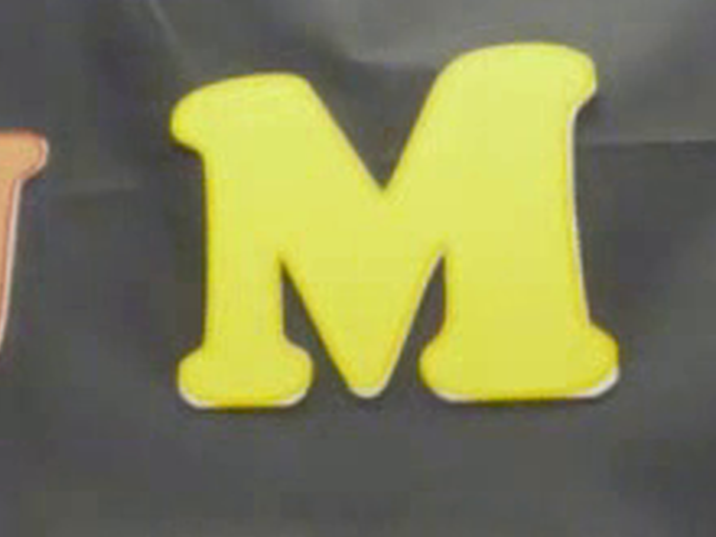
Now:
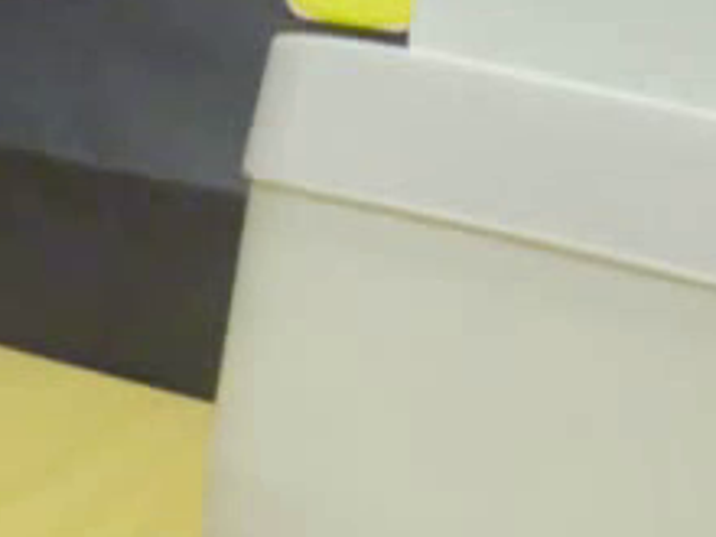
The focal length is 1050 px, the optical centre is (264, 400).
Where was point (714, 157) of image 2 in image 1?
out of view
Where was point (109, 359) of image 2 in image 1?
out of view
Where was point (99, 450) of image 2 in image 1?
out of view
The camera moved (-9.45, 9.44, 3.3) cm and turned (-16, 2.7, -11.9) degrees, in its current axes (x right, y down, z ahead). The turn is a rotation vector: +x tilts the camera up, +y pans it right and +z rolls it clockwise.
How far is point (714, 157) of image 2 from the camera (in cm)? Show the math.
Match in image 1: out of view, so can't triangulate
Depth ≈ 22.3 cm
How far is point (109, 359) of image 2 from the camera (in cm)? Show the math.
Match in image 1: out of view, so can't triangulate
Depth ≈ 89.5 cm
